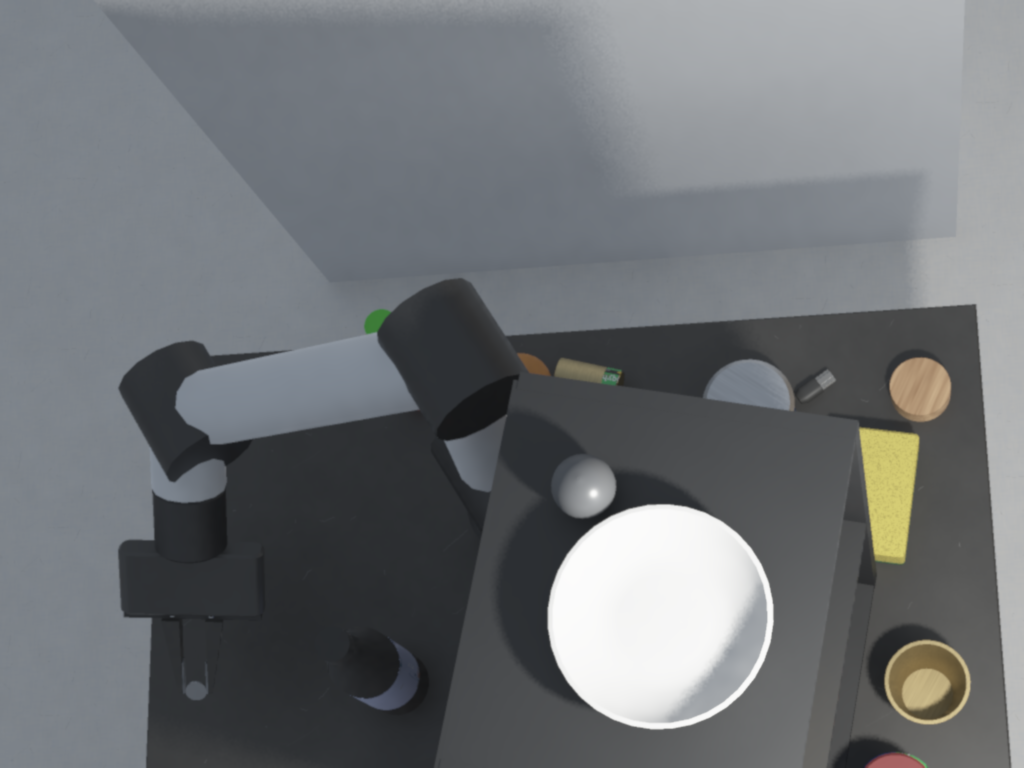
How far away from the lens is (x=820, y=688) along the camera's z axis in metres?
1.62

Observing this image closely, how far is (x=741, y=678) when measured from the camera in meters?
1.35

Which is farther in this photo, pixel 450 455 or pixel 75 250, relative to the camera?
pixel 75 250

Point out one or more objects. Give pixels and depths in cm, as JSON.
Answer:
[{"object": "cylinder", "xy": [920, 389], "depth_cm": 193.2}, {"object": "ball", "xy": [583, 486], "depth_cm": 138.2}]

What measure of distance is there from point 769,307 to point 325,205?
58.3cm

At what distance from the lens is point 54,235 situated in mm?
2907

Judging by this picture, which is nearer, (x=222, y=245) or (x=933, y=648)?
(x=933, y=648)

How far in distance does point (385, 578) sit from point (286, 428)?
34.9 cm

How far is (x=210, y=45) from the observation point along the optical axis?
6.930ft

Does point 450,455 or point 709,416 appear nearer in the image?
point 709,416

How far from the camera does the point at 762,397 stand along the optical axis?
194.6 centimetres

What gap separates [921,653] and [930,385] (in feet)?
0.83

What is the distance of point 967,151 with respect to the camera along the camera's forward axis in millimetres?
2695

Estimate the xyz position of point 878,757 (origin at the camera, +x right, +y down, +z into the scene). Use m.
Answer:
(0.306, 0.311, 1.761)

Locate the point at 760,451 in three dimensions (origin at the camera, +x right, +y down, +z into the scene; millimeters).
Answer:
(166, 45, 1410)

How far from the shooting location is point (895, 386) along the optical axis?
6.356 feet

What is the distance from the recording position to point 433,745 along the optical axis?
194.9 cm

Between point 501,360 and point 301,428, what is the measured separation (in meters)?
0.23
